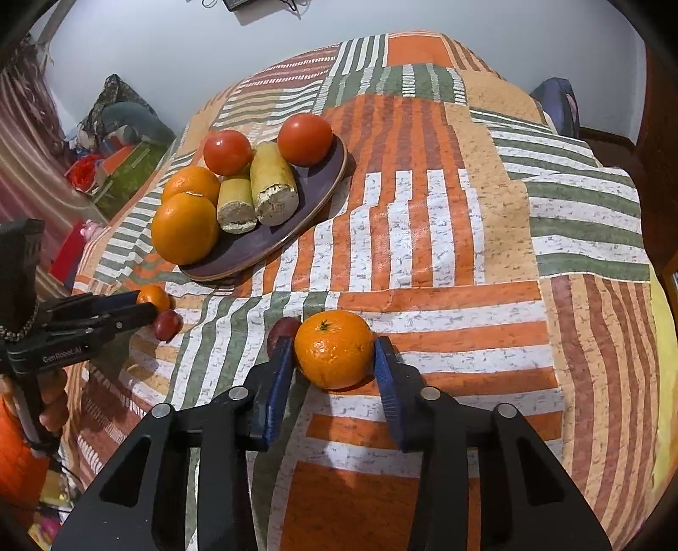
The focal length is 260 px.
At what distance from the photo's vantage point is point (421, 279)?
135 mm

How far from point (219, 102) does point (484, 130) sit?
0.484 m

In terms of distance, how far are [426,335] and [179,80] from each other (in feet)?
5.352

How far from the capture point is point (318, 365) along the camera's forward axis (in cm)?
10.5

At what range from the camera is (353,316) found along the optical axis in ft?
0.386

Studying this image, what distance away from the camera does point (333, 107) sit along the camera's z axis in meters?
0.300

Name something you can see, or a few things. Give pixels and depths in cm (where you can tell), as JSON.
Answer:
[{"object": "dark plate", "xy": [314, 199], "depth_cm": 18.4}, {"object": "red plum", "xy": [283, 333]}, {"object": "patchwork cloth", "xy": [445, 221], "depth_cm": 13.6}]

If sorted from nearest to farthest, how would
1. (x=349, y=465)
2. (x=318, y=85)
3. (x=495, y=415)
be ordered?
(x=495, y=415)
(x=349, y=465)
(x=318, y=85)

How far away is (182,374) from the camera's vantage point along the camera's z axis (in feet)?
0.489

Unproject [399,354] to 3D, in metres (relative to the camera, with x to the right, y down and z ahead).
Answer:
(0.034, 0.036, 0.122)

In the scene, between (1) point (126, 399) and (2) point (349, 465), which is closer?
(2) point (349, 465)

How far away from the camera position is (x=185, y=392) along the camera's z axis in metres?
0.141

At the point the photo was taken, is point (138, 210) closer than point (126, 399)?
No

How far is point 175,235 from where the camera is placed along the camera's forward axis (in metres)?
0.180

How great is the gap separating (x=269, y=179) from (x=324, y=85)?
291 mm

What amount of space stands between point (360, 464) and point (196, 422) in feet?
0.219

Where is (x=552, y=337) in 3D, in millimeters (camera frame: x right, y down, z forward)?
(111, 28, 94)

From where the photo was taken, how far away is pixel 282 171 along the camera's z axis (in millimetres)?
193
